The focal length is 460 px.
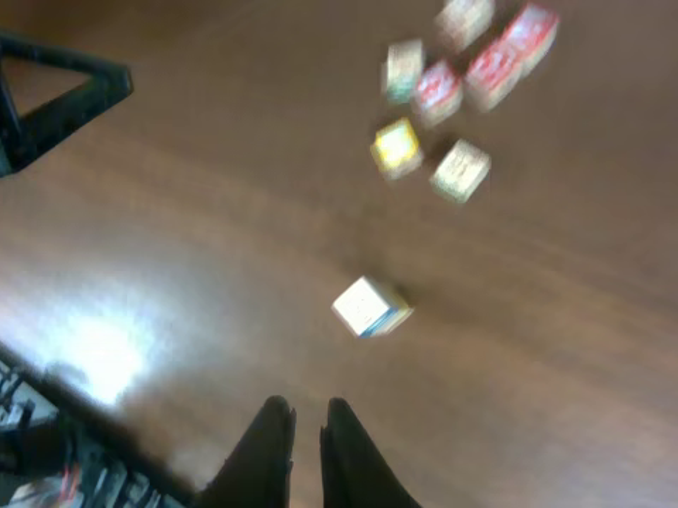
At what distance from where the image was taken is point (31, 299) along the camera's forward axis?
0.56 metres

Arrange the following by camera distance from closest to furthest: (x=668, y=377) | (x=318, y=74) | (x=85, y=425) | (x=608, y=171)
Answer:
(x=668, y=377) → (x=608, y=171) → (x=318, y=74) → (x=85, y=425)

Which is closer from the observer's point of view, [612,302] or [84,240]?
[612,302]

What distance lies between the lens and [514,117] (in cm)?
37.2

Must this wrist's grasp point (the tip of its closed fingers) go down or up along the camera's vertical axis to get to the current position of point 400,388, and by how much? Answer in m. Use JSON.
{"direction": "down", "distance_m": 0.077}

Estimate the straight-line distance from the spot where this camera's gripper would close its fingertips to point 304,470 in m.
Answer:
0.35

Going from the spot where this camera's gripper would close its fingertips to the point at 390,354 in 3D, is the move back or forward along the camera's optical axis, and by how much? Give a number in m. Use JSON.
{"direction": "forward", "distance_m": 0.294}

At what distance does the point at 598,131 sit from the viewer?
0.35 metres

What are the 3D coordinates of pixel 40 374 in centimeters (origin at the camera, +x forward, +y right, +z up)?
(54.2, -37.3, -15.1)

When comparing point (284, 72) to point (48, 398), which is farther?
point (48, 398)

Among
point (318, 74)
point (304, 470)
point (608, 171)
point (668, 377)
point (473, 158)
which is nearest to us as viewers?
point (668, 377)

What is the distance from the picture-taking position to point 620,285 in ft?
1.10

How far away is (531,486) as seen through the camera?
0.34 metres

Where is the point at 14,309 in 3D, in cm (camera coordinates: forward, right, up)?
(57.2, -43.0, -7.4)

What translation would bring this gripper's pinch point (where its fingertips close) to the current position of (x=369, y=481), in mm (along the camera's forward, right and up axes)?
(-33, 12, 4)

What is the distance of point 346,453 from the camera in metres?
0.07

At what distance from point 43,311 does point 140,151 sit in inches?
9.57

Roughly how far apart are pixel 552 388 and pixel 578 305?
0.06m

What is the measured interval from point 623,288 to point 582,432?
0.345ft

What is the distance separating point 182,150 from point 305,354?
0.26 metres

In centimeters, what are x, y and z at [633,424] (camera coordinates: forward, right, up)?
(32.4, 19.8, -11.5)

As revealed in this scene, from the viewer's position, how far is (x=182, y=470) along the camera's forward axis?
1.485ft

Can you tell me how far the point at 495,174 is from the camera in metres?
0.37

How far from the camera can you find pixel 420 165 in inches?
15.59

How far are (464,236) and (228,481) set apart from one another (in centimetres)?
34.0

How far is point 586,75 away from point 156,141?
0.42m

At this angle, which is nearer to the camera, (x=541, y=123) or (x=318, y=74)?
(x=541, y=123)
